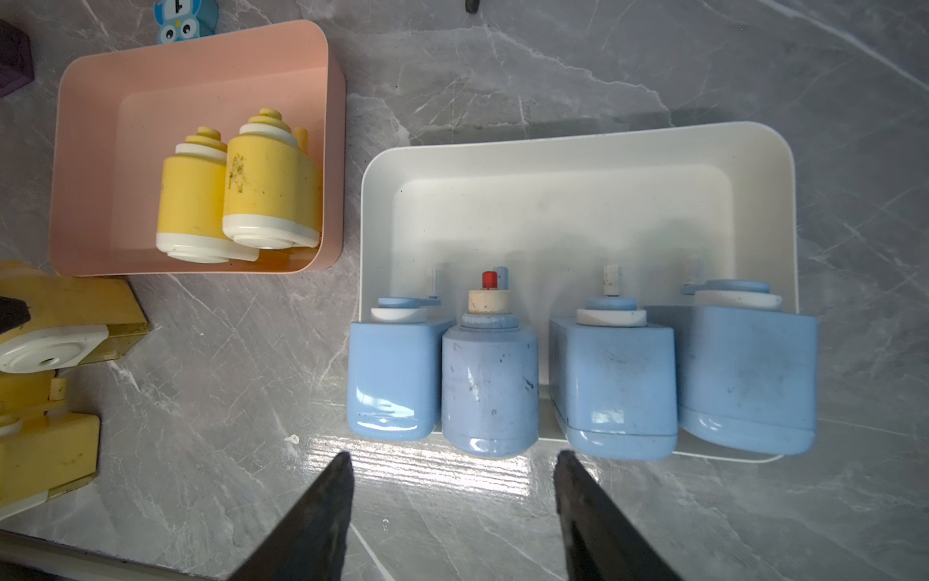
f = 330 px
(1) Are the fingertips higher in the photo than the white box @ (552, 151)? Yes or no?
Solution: no
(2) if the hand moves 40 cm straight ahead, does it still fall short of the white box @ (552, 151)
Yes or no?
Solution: no
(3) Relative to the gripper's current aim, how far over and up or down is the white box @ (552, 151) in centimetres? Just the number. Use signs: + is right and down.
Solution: (6.6, -6.3)
